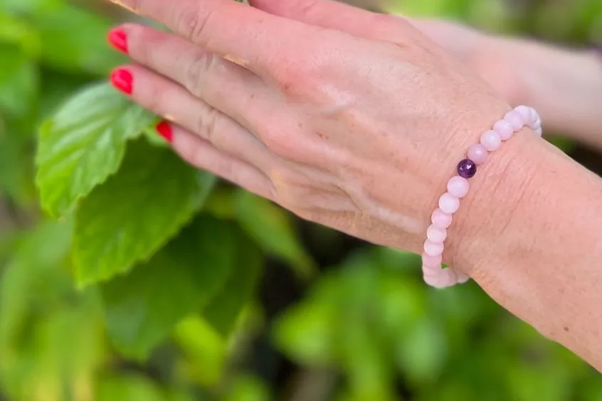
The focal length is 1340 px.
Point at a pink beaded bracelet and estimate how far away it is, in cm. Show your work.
Pixel: (462, 190)
Opposite edges: (424, 280), (513, 108)
Size in pixels = √((513 - 424)² + (280 - 108)²) = 194 px
Physical size ≈ 6.2 cm
Distance = focal length · physical size / size in pixels = 1340 · 6.2 / 194 = 42.8 cm
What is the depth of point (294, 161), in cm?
45.0
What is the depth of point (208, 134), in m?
0.471
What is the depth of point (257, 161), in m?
0.464
